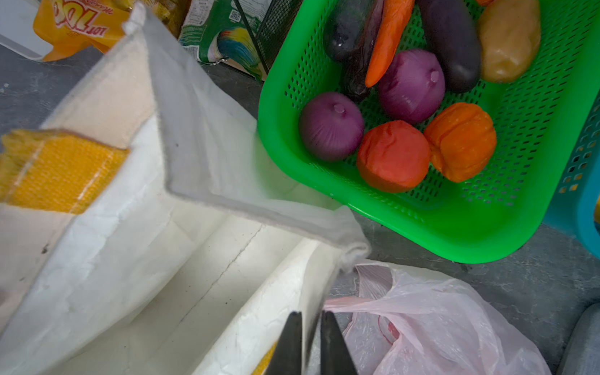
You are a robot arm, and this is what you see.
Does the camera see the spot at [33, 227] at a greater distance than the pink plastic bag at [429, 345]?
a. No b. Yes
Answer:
a
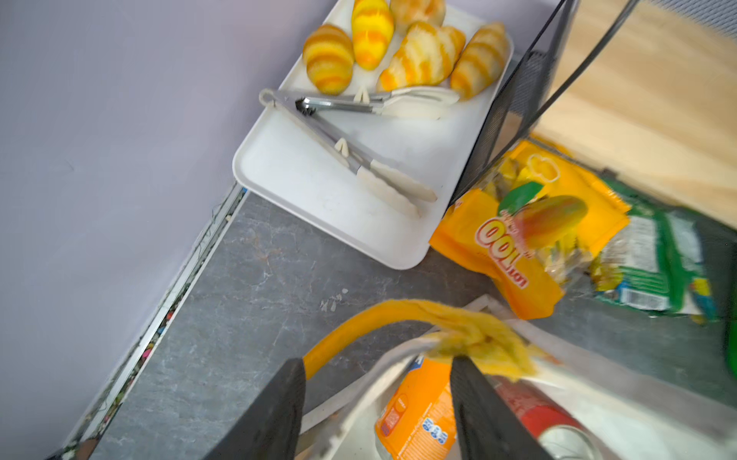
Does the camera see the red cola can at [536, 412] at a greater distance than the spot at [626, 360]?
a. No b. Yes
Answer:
a
